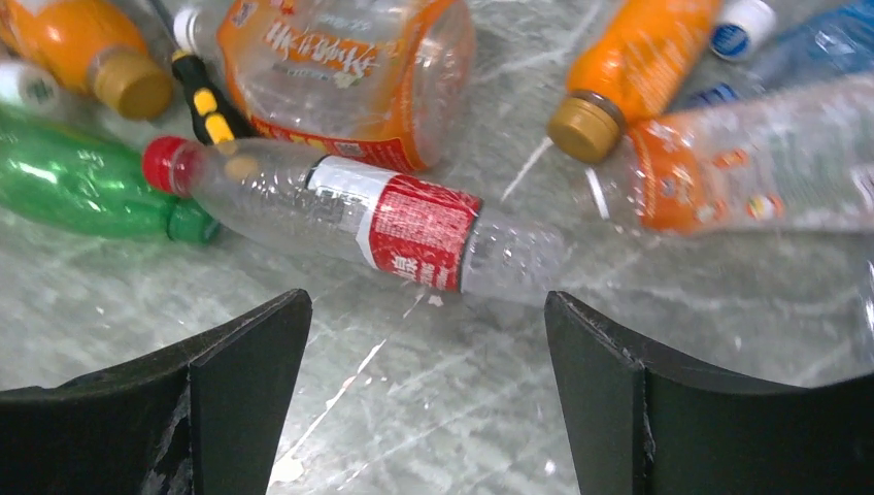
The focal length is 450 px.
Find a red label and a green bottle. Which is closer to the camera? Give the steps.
Red label: pixel (426, 213), depth ~ 20.9 cm
Green bottle: pixel (74, 186), depth ~ 24.7 cm
Compare the depths: 20.9 < 24.7
Closer: red label
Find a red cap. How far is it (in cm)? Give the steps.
Pixel: (159, 154)
Edge pixels: (156, 187), (168, 136)
Size in pixels = sqrt((168 - 156)**2 + (187 - 136)**2) = 52 px
Physical size ~ 2.9 cm
Depth = focal length * physical size / size in pixels = 450 * 2.9 / 52 = 25.1 cm
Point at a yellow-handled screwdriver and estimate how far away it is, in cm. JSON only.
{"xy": [220, 124], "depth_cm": 27.1}
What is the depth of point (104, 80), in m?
0.271
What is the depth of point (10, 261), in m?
0.285
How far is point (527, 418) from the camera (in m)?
0.252
